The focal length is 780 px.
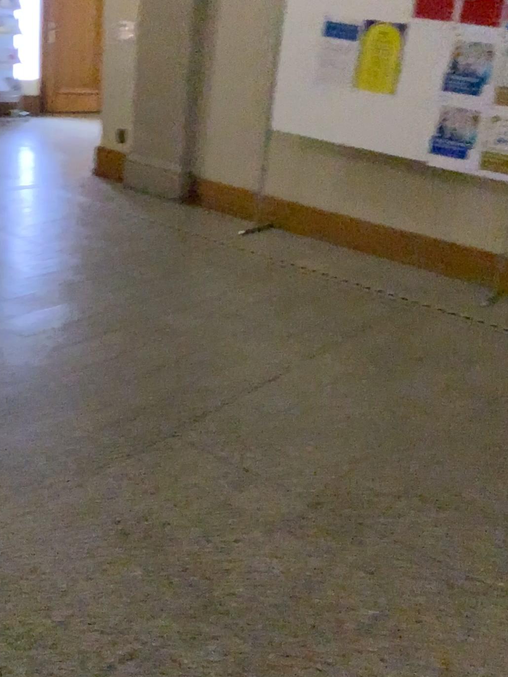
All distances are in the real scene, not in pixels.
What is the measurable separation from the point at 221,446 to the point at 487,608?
1.08 m

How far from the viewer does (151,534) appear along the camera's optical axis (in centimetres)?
230

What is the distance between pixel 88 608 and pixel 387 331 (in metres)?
2.55

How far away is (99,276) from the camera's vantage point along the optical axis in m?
4.45

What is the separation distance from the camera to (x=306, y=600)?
209 cm

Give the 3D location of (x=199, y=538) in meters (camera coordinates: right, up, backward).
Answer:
(-0.16, -0.58, -2.30)

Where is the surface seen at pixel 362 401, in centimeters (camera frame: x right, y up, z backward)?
(46, -27, -330)

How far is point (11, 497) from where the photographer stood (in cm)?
239

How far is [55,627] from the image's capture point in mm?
1914

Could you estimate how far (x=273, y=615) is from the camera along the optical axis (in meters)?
2.03

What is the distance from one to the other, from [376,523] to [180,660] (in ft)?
2.80

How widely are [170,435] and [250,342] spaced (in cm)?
102

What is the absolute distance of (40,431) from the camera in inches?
109

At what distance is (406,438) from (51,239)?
2893 mm

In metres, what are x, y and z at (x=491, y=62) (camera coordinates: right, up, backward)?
(1.39, 1.62, -4.51)

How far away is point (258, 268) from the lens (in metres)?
4.98

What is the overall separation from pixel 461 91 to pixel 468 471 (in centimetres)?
268

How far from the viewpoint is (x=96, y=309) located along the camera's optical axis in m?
3.96
